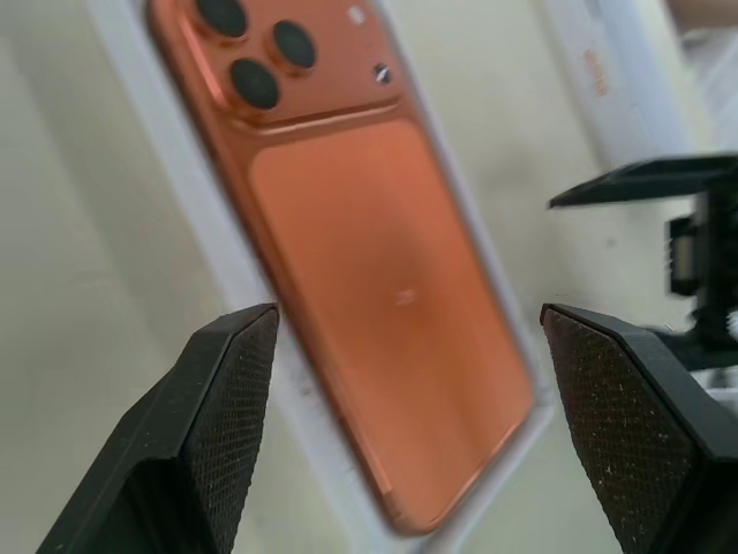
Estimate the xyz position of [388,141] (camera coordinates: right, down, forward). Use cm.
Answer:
(0.6, -4.1, 13.9)

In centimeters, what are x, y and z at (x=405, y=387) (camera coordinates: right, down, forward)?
(0.9, 2.9, 11.8)

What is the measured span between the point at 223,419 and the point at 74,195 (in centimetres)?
7.5

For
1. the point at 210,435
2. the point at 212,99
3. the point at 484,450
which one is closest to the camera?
the point at 210,435

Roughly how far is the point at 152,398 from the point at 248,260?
0.168 feet

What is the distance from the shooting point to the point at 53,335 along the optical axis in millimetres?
98

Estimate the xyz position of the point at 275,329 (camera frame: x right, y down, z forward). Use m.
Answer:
(-0.022, 0.013, 0.107)

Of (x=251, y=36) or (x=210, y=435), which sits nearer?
(x=210, y=435)

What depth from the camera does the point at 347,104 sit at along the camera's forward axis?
0.13m

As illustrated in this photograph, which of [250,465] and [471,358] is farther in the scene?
[471,358]

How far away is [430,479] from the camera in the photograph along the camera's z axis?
0.397ft

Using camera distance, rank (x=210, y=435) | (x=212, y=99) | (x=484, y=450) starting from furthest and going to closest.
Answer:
(x=484, y=450), (x=212, y=99), (x=210, y=435)

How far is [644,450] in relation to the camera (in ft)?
0.21

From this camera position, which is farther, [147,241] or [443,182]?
[443,182]

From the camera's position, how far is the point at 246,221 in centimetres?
10.6

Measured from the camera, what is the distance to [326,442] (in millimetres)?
114

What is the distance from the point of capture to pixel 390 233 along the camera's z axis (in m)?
0.13

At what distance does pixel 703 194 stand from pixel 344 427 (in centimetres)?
17.7

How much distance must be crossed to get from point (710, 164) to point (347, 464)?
17.7 cm

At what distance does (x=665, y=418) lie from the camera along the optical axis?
2.36 inches

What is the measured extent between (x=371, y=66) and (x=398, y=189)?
4.1cm

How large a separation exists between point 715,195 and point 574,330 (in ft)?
0.47

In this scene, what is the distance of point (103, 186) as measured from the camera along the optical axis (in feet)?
0.36
